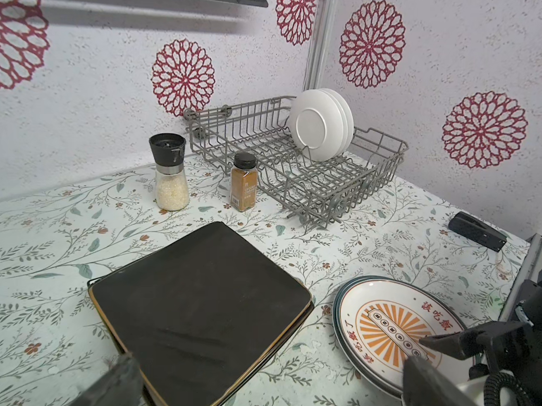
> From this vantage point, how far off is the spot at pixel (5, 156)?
53.7 centimeters
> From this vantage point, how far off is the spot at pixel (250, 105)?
87.5 centimeters
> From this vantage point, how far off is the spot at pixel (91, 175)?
65.5 centimeters
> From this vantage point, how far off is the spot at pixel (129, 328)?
30.0 centimeters
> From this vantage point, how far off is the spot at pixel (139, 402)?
8.6 centimeters
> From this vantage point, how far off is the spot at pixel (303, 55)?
93.8 centimeters
